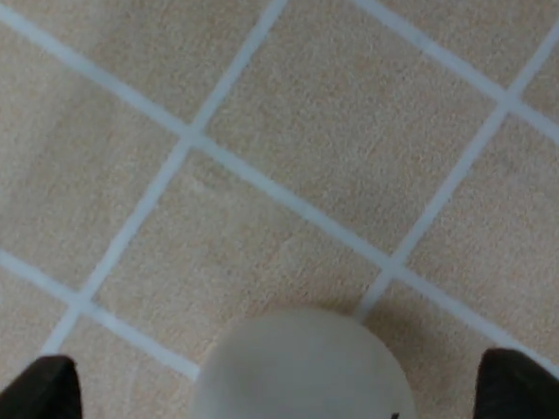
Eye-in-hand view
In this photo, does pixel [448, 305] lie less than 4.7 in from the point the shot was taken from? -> No.
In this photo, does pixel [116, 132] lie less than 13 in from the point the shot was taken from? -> Yes.
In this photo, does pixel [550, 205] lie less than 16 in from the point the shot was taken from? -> Yes.
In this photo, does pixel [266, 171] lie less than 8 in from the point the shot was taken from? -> Yes.
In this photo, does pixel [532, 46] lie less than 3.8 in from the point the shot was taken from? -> No.
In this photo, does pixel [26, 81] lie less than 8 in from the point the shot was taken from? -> Yes.
